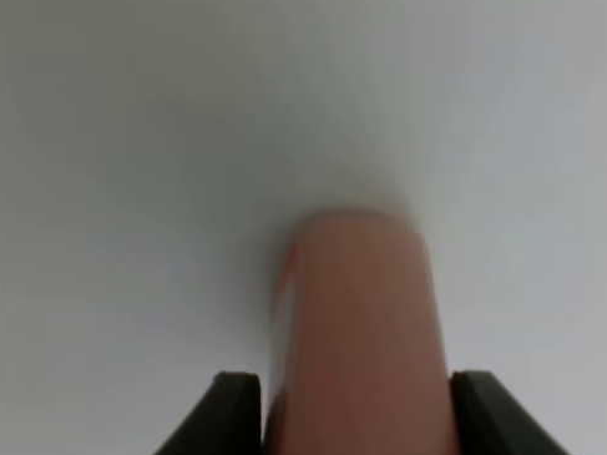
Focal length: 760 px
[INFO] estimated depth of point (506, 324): 15.4cm.
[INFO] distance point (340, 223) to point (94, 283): 5.2cm.
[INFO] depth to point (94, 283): 15.3cm.
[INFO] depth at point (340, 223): 13.9cm.
